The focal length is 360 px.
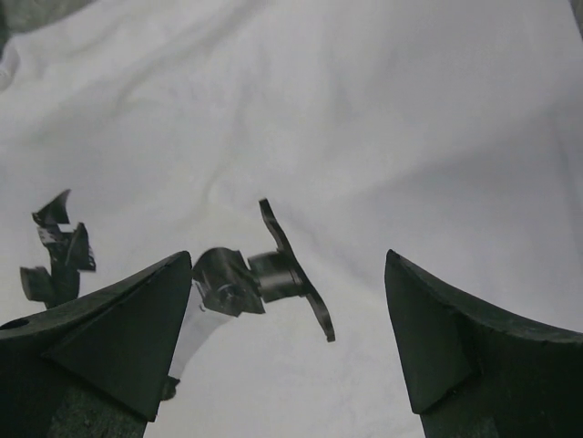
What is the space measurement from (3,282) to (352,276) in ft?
1.201

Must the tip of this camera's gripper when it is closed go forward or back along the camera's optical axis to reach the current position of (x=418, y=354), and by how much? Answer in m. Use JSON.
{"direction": "back", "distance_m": 0.044}

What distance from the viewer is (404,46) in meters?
0.218

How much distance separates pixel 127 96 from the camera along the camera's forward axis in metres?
0.281

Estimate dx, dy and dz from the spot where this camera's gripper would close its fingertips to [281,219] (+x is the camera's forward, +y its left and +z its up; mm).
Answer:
(115, 8, 17)

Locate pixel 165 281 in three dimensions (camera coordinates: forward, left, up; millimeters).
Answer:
(121, 45, -22)

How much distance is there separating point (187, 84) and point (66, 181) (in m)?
0.150

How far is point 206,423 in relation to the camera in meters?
0.326

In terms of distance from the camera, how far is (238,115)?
258 mm

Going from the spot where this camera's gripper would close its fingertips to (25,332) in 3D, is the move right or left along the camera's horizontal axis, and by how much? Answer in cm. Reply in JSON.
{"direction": "left", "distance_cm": 4.7}

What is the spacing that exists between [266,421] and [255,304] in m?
0.108

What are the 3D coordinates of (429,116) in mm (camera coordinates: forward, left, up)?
(222, -81, 63)

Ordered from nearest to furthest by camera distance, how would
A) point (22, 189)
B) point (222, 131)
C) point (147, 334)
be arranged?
point (147, 334) → point (222, 131) → point (22, 189)

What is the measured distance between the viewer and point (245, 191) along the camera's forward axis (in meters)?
0.268

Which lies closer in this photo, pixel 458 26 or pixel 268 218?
pixel 458 26

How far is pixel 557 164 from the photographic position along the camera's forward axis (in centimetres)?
20.7

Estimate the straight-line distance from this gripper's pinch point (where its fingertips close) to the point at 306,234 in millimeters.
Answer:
112

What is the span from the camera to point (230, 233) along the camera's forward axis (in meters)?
0.279

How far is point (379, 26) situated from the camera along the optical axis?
0.220 metres

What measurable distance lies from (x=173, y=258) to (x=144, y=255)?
0.639ft

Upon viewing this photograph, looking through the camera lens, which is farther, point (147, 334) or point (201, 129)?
point (201, 129)

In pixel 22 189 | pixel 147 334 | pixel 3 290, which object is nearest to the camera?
pixel 147 334

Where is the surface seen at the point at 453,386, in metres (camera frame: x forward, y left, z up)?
(0.082, -0.036, -0.039)

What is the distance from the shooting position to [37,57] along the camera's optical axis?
0.981 ft

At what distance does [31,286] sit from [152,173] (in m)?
0.197

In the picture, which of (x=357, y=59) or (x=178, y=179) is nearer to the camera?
(x=357, y=59)

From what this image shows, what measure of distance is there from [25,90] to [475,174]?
0.369 m
